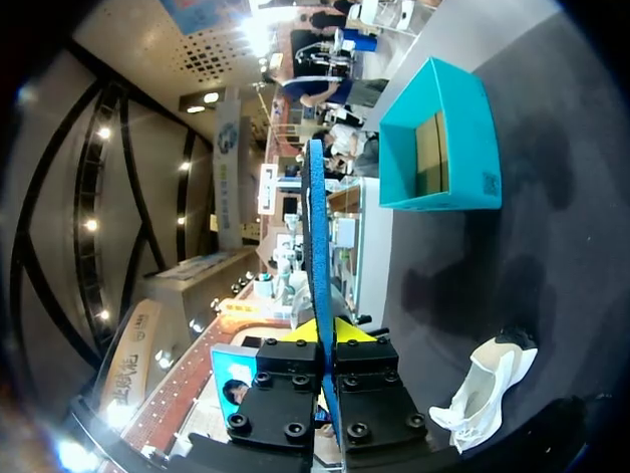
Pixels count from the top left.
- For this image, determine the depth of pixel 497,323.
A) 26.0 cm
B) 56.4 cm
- A
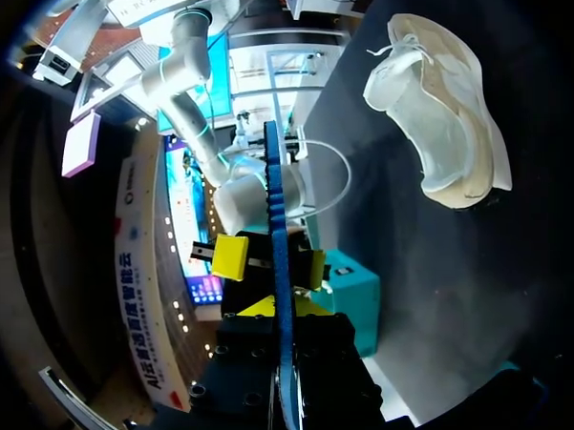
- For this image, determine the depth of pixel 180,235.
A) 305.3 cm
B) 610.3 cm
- B
